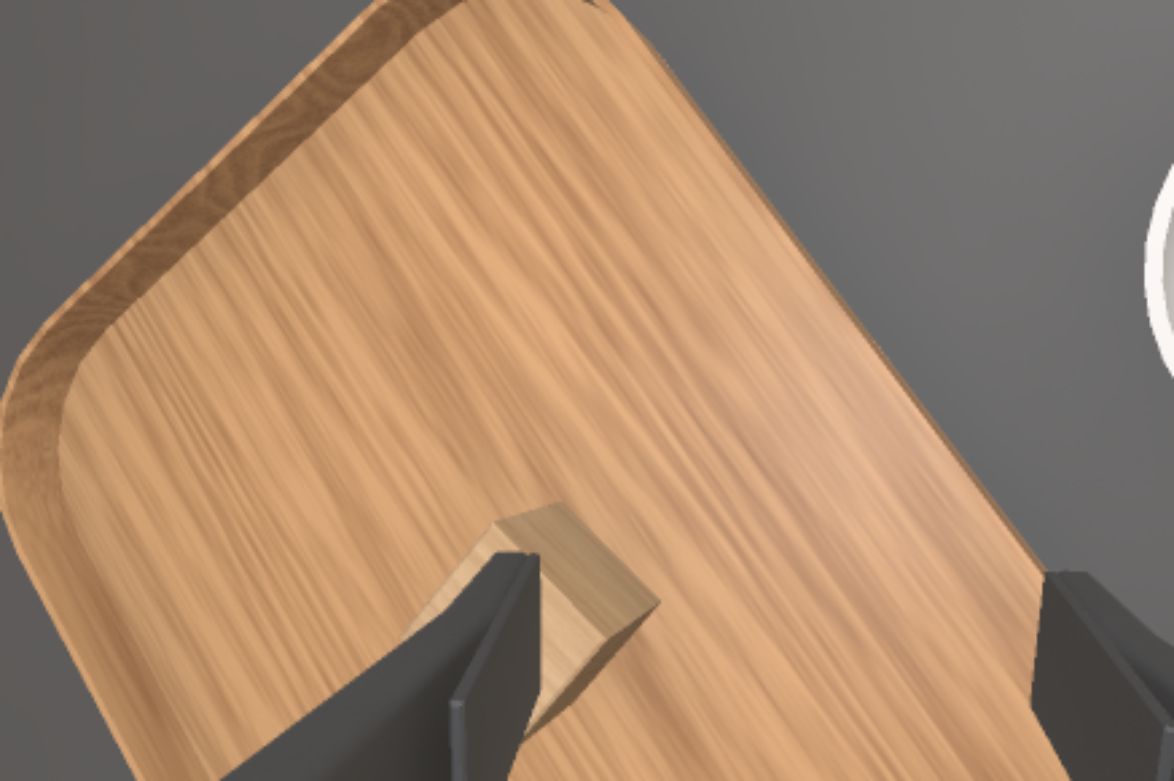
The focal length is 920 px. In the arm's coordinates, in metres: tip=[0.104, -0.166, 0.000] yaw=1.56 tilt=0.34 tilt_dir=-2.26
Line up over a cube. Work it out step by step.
Cube: at (570, 599)
Going straight down, the gripper lands at: (851, 547)
Gap right in the picture ≈ -0.052 m
Gap up in the picture ≈ -0.010 m
Picture right, in the arm's axes = (cos(yaw), sin(yaw)) = (cos(1.56), sin(1.56)) = (0.011, 1.000)
Picture up, in the arm's axes = (-sin(yaw), cos(yaw)) = (-1.000, 0.011)
Move = gap right · picture right + gap up · picture up = -0.052 · (0.011, 1.000) + (-0.010) · (-1.000, 0.011) = (0.009, -0.052) m
Target = tip + move = (0.104, -0.166) + (0.009, -0.052) = (0.113, -0.218) m
Distance to move = √(0.009² + (-0.052)²) = 0.053 m
Already lined up (within 0.02 m)? 0.053 ≥ 0.02, so no
